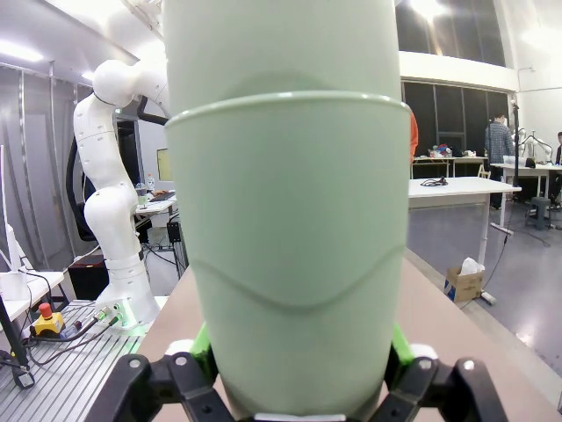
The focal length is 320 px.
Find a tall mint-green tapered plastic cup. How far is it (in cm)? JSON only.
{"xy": [291, 179], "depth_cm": 6.5}
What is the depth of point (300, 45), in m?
0.061
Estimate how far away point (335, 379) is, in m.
0.081
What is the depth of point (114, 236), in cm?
90.7
